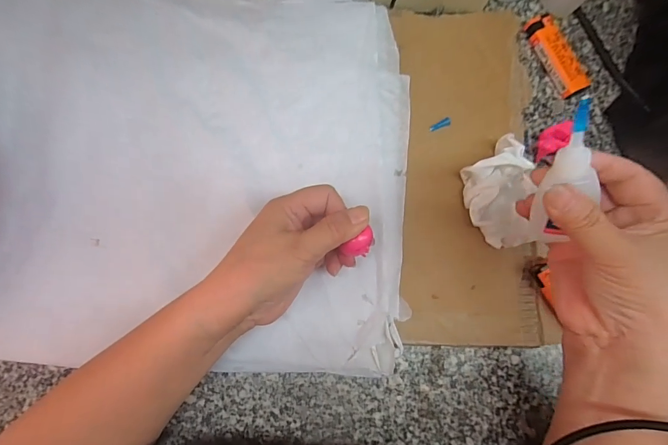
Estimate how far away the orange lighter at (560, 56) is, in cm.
33.9
